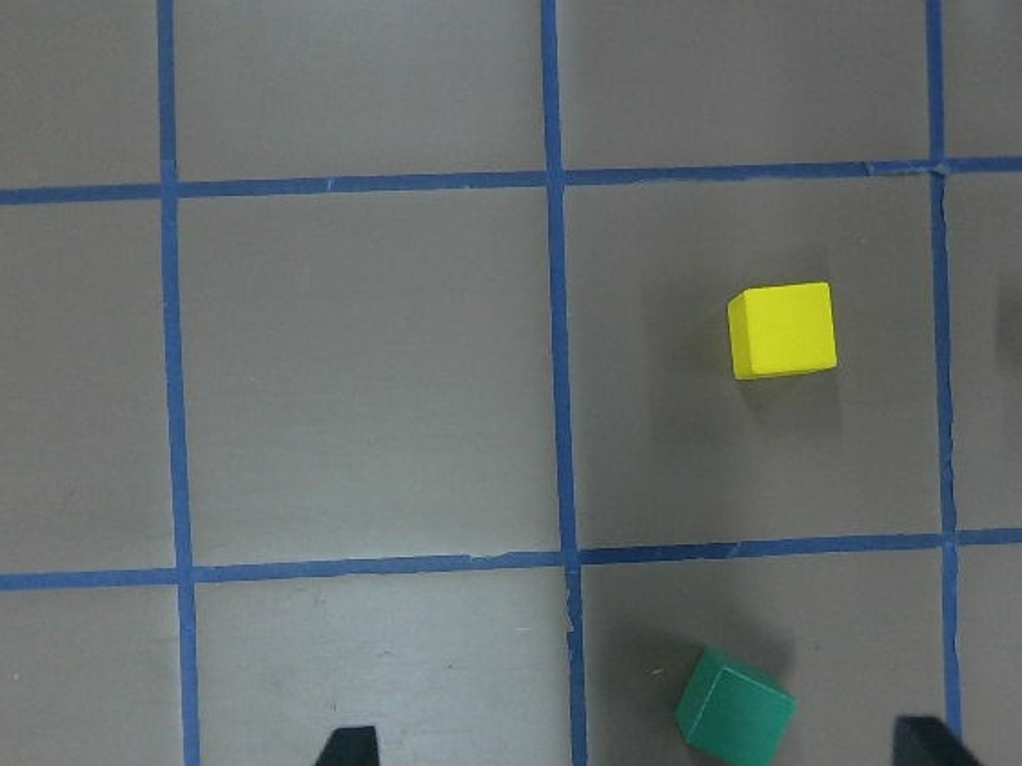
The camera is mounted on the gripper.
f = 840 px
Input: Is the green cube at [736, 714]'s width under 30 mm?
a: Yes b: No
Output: b
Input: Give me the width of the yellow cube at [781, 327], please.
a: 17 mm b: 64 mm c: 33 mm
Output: b
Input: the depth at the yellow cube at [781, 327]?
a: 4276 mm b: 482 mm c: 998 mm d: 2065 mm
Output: b
